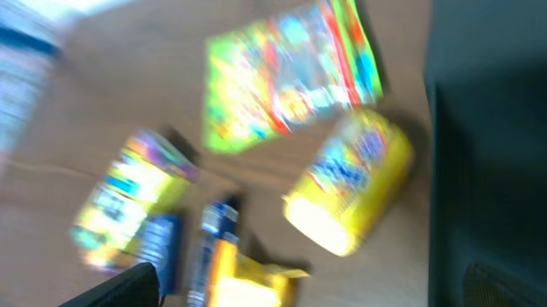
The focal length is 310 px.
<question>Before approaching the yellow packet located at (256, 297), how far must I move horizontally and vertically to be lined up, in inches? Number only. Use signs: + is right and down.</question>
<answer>(-1.5, 4.3)</answer>
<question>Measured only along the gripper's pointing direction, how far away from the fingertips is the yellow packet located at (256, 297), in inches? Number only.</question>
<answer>4.0</answer>
